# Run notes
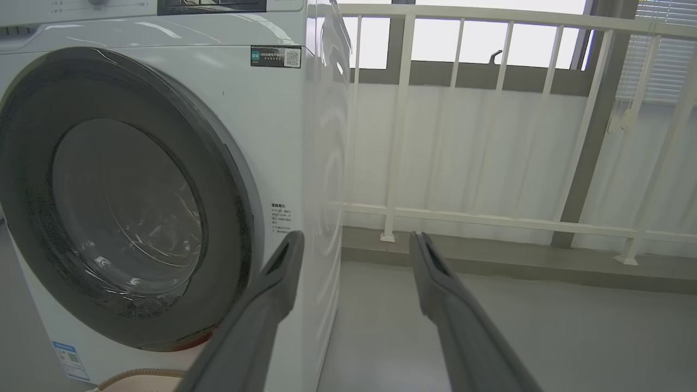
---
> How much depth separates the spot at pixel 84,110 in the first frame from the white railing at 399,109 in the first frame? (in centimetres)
71.9 cm
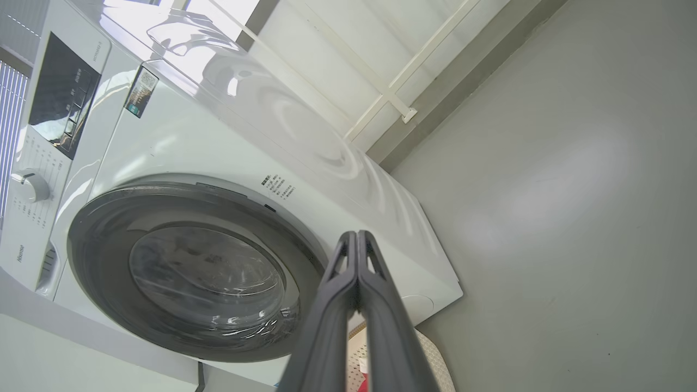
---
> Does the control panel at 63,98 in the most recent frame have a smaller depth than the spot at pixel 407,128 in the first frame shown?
yes
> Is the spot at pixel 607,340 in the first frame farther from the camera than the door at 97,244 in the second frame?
yes
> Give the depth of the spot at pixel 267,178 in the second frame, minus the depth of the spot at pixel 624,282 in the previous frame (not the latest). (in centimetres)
-66.6 cm
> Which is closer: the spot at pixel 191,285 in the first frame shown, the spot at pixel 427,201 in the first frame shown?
the spot at pixel 191,285 in the first frame shown
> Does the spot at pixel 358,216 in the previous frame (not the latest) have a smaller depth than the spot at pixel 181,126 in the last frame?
no
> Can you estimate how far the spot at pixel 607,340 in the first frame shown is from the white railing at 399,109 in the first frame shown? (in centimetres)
105.4 cm
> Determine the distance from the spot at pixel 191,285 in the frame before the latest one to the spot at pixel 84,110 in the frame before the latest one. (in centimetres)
29.9 cm
